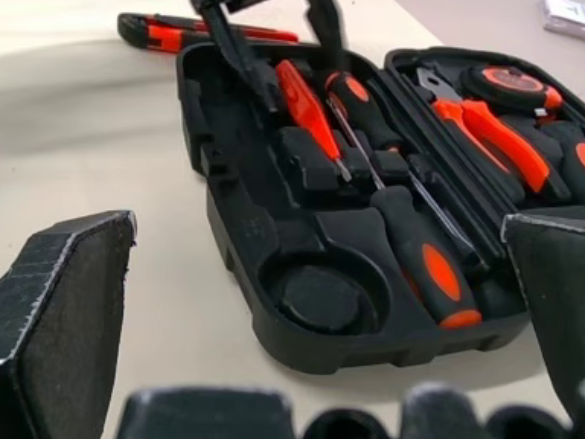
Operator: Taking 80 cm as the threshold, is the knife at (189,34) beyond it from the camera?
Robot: No.
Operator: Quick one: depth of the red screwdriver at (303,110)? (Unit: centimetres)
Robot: It's about 35.5 cm away.
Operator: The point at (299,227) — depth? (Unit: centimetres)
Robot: It's roughly 29.6 cm from the lens.
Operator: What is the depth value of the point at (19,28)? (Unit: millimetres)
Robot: The camera is 416 mm from the point at (19,28).
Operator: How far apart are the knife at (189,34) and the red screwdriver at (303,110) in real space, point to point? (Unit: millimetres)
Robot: Straight line: 121 mm.
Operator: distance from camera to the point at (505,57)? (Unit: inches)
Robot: The depth is 18.5 in.
